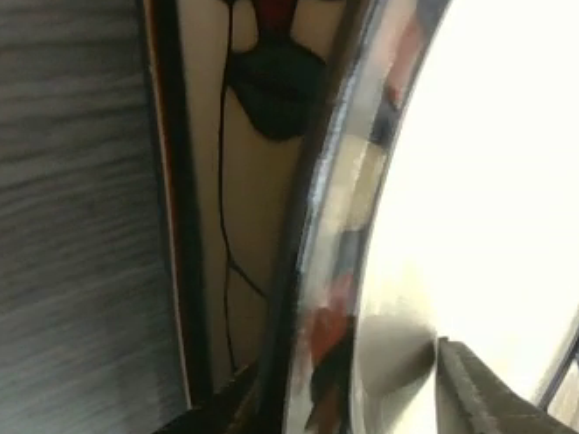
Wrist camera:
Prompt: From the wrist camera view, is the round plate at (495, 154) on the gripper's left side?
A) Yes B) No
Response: B) No

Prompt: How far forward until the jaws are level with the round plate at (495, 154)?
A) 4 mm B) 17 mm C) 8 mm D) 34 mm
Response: D) 34 mm

